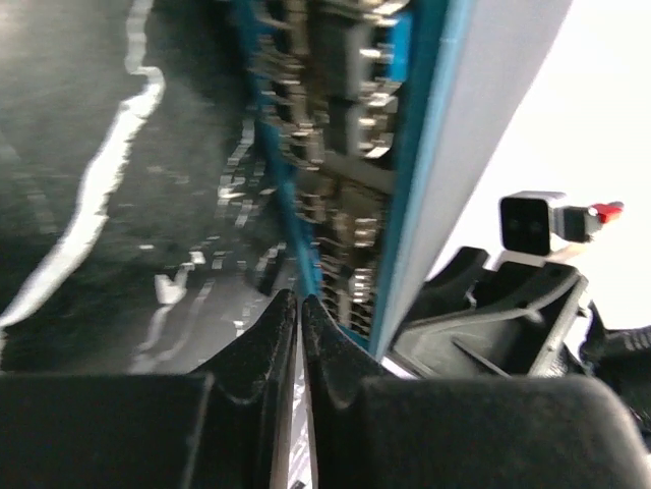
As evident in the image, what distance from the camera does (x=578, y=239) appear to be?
0.302 metres

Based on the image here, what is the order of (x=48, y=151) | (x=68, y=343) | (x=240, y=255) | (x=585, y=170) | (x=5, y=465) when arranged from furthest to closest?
(x=585, y=170), (x=240, y=255), (x=68, y=343), (x=48, y=151), (x=5, y=465)

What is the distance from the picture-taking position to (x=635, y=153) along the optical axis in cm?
66.3

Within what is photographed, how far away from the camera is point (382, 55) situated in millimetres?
66

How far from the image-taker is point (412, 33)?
2.52 inches

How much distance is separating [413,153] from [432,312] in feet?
0.698

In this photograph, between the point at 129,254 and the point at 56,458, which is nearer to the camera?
the point at 56,458

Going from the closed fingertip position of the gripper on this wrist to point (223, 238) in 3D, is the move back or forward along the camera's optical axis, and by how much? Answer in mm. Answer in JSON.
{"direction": "back", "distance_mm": 30}

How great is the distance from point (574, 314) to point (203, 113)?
250mm

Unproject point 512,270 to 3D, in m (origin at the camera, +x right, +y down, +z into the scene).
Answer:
(0.124, 0.017, 0.298)

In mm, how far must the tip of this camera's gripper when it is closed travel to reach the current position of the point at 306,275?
30

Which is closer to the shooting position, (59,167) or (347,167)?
(59,167)

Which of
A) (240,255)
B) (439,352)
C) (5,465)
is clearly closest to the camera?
(5,465)

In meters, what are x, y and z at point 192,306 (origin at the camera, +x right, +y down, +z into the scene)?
(-0.037, 0.017, 0.120)

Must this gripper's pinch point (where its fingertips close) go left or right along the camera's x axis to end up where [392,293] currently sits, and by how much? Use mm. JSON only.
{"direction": "right", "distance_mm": 32}

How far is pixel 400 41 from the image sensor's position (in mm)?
65

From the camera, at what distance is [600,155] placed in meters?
0.695

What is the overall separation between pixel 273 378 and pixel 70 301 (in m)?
0.040

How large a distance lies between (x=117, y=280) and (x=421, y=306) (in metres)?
0.220

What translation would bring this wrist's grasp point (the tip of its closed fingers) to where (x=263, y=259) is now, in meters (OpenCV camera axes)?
(-0.011, -0.014, 0.000)

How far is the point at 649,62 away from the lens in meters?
0.520

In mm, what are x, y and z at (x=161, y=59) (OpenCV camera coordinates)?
(-28, -31, 73)

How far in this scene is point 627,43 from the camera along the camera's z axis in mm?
507

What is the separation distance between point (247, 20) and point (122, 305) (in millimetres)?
63

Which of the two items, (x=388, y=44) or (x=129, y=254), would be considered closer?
(x=388, y=44)

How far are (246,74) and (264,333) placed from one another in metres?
0.058

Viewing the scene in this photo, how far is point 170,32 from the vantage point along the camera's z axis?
72 mm
